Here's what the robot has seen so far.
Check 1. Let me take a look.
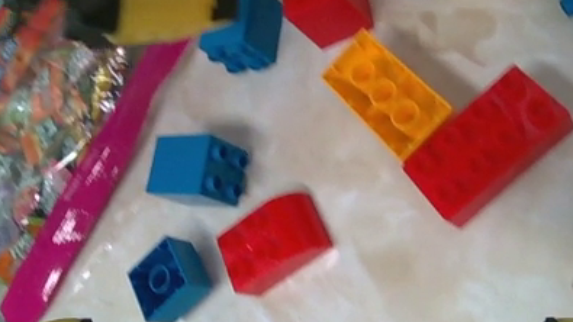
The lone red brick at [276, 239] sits 264 millimeters from the camera.
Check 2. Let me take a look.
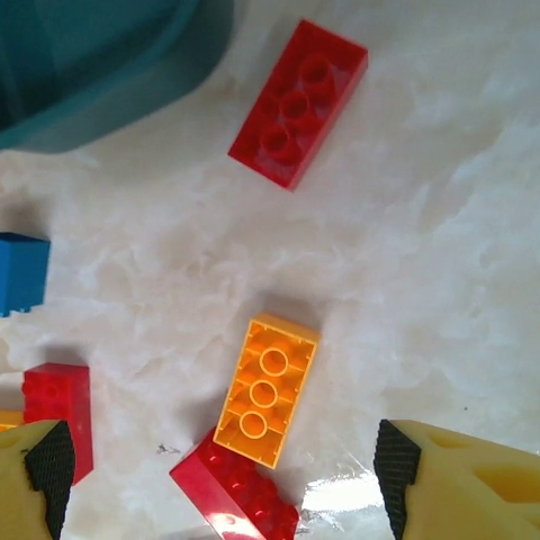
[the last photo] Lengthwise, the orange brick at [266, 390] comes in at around 66 millimeters.
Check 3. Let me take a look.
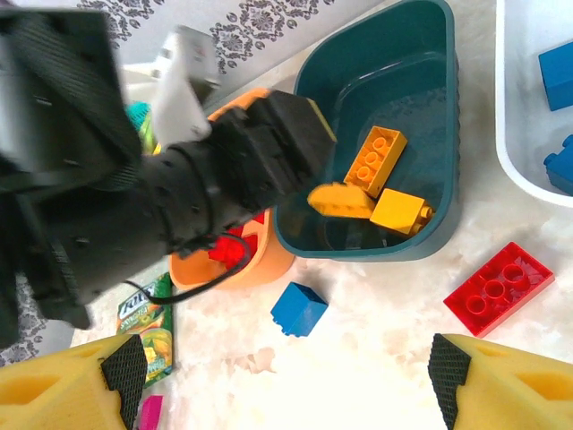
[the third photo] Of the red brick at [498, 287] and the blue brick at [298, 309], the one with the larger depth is the blue brick.
